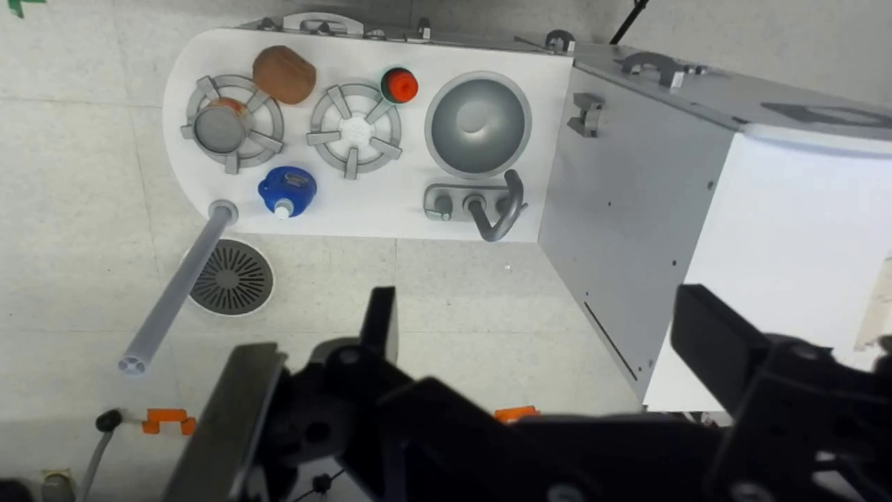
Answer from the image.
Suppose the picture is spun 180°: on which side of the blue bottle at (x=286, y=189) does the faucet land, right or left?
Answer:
Left
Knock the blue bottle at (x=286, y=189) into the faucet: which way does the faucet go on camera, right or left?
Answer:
Right
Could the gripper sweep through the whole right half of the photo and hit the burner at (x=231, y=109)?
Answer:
No
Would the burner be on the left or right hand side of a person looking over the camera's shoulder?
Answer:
Left
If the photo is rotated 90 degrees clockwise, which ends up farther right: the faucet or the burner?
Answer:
The burner
